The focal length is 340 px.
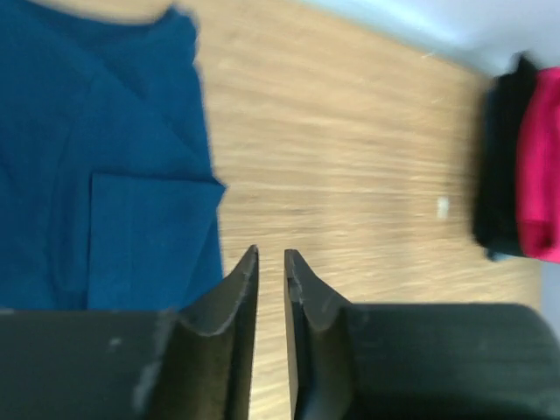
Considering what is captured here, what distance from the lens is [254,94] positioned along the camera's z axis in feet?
0.948

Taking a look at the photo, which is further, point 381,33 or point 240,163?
point 381,33

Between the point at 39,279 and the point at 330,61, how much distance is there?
0.978 ft

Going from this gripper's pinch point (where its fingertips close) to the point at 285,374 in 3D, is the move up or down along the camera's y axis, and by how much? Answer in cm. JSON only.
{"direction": "down", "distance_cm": 13.0}

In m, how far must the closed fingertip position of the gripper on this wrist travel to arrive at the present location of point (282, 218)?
0.157

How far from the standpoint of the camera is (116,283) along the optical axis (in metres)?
0.217

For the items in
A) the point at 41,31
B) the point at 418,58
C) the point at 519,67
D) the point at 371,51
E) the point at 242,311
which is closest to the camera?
the point at 242,311

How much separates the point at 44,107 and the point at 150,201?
0.265 ft

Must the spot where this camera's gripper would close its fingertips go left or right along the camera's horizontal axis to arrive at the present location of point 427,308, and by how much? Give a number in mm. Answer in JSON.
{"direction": "right", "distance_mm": 18}

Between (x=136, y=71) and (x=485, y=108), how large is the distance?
477 mm

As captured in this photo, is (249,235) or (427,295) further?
(427,295)

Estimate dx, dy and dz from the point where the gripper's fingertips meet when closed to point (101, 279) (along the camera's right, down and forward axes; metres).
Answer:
(-0.109, 0.024, 0.064)

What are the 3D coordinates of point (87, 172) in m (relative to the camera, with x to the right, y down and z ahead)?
(-0.121, -0.024, 0.213)

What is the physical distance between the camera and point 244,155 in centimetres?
28.5

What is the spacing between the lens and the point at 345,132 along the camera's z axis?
0.345 meters

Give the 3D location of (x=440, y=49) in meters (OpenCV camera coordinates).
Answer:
(0.208, -0.212, 0.443)

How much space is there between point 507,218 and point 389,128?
19.2 centimetres

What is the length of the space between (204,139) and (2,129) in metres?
0.119

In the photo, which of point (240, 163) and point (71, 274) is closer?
point (71, 274)

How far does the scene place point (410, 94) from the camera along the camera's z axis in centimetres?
40.0

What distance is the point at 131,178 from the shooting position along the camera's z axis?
0.226 m

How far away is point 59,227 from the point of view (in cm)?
20.4

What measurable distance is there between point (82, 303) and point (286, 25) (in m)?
0.274

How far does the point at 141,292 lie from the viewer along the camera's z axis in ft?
0.741

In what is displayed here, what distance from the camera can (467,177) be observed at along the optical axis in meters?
0.469

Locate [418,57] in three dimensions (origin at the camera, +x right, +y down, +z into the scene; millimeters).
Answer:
(165, -186, 409)

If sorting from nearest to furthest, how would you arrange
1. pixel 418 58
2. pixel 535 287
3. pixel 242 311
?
1. pixel 242 311
2. pixel 418 58
3. pixel 535 287
